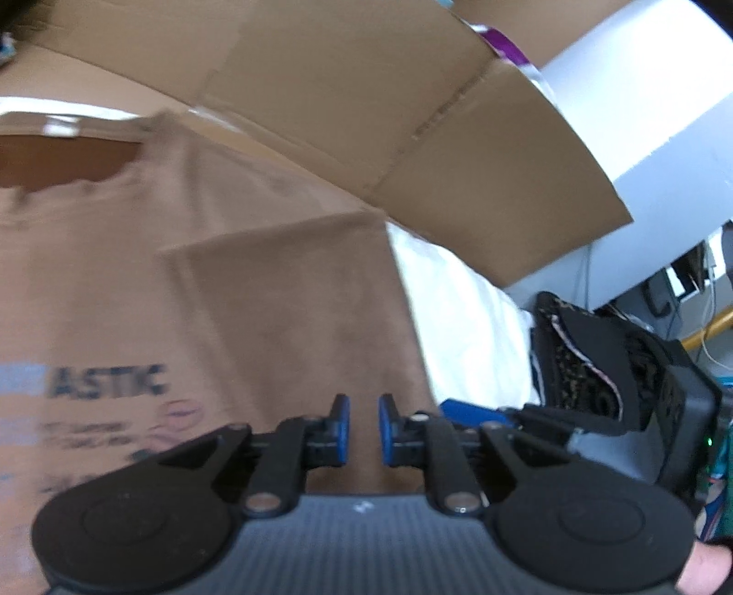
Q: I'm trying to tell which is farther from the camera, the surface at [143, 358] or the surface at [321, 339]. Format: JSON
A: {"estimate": "surface at [321, 339]"}
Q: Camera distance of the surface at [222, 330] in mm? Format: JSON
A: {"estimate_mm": 154}
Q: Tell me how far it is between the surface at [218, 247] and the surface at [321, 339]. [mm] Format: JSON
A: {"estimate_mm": 79}
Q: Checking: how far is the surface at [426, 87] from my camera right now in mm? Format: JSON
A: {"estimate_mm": 231}
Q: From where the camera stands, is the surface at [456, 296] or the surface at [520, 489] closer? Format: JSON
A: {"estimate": "surface at [520, 489]"}
